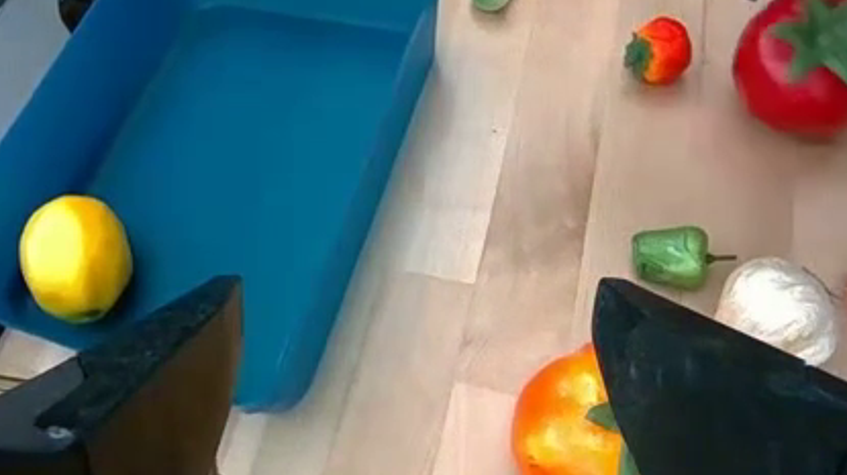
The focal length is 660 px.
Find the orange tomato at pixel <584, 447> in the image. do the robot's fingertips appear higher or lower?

The robot's fingertips are higher in the image.

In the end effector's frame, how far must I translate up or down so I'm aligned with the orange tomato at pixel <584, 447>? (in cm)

It's 10.9 centimeters down in the gripper's frame.

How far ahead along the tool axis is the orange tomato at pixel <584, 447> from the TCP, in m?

Roughly 0.090 meters ahead of the tips.

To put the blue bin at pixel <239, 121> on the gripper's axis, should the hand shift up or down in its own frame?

The gripper should go down.

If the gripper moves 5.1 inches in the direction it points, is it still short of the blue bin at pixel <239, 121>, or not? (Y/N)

Y

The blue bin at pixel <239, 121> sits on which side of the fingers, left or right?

left

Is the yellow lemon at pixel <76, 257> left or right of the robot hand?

Going by the photo, left.

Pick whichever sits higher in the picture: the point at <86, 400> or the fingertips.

The fingertips are higher in the picture.

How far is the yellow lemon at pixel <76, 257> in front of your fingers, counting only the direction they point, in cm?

I'd say 19.0 centimeters.

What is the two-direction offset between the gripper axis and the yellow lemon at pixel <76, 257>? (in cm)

Shift 15.0 centimeters left and 8.5 centimeters down.

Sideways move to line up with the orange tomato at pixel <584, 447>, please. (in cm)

My estimate is 6.7 centimeters right.

